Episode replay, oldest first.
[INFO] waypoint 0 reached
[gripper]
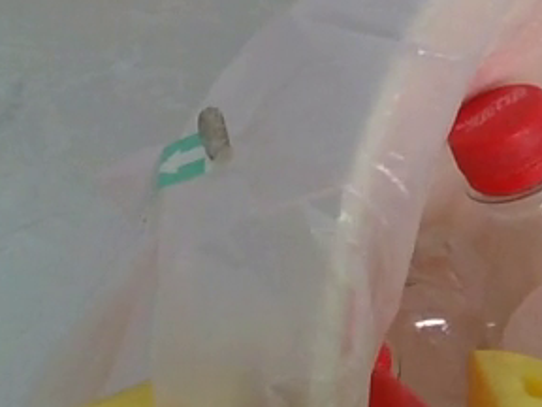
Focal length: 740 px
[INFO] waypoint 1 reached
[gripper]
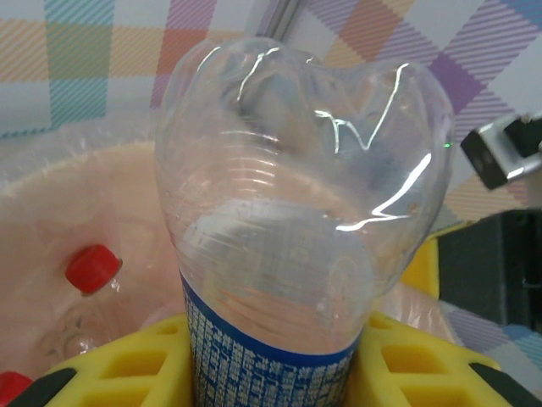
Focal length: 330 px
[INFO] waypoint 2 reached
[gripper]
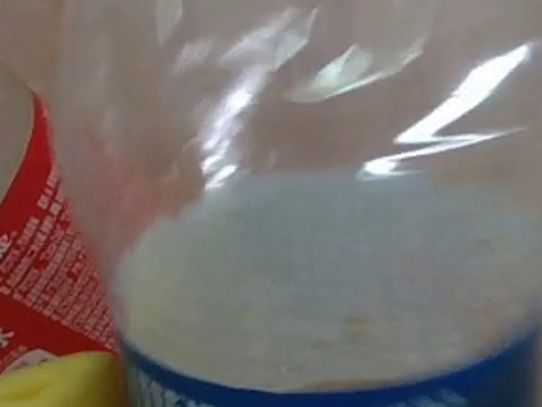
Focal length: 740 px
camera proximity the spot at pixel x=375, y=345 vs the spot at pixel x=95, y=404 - the spot at pixel x=375, y=345
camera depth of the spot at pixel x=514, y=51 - 14.7 centimeters
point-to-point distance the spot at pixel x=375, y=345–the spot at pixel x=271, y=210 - 1.5 centimeters
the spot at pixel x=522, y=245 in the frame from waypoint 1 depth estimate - 17.8 centimeters
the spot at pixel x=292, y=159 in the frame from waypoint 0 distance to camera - 8.8 centimeters
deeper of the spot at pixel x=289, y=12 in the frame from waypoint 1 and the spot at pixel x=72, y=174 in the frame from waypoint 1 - the spot at pixel x=289, y=12 in the frame from waypoint 1
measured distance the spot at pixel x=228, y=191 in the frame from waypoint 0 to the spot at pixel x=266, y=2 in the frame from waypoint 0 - 39.2 centimeters
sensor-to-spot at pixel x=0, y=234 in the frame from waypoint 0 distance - 37.5 centimeters
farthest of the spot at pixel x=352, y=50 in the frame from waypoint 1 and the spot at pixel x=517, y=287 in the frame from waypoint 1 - the spot at pixel x=352, y=50 in the frame from waypoint 1
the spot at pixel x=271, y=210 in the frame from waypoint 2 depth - 6.4 centimeters
